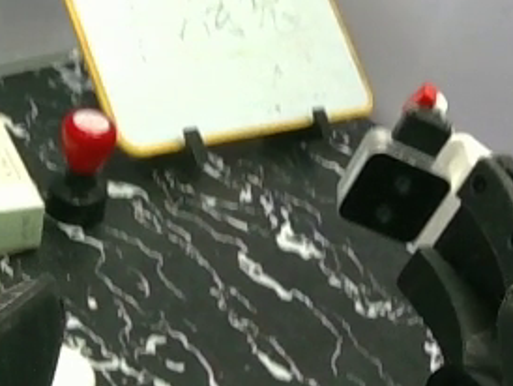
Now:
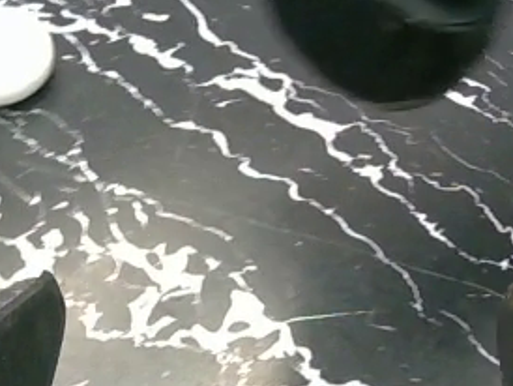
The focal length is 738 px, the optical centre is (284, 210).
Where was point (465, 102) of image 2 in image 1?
out of view
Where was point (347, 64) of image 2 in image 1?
out of view
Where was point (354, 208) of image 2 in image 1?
out of view
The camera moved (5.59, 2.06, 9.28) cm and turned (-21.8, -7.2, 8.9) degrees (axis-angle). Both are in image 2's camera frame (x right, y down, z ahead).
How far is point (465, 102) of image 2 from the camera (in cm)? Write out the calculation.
In image 1: out of view, so can't triangulate
Depth ≈ 35.1 cm
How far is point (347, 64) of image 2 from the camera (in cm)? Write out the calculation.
In image 1: out of view, so can't triangulate
Depth ≈ 12.5 cm
